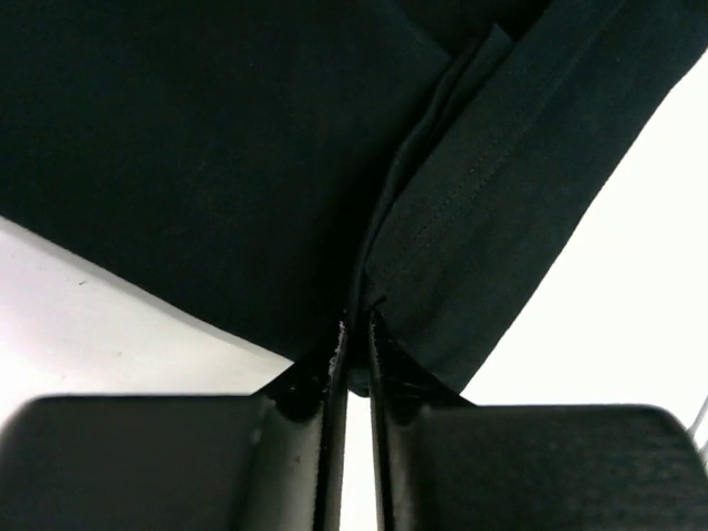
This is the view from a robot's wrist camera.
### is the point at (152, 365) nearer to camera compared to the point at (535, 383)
Yes.

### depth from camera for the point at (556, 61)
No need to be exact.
~0.16 metres.

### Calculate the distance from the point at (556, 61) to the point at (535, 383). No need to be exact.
~0.14 metres.

